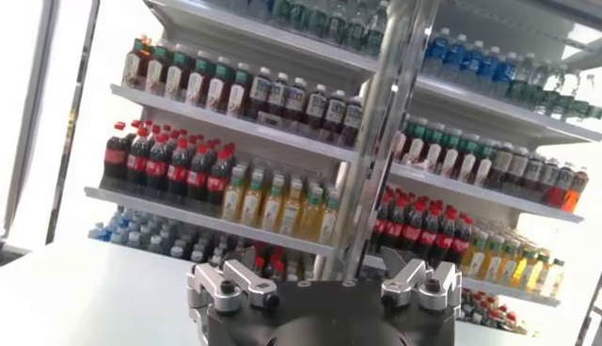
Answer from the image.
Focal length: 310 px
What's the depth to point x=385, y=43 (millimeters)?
1146 mm

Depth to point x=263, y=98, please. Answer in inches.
43.6 in

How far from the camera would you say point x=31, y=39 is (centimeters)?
155.0 cm

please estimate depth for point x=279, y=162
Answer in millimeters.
1468 mm

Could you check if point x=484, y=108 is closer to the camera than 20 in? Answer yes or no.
no

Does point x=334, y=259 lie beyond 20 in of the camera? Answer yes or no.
yes

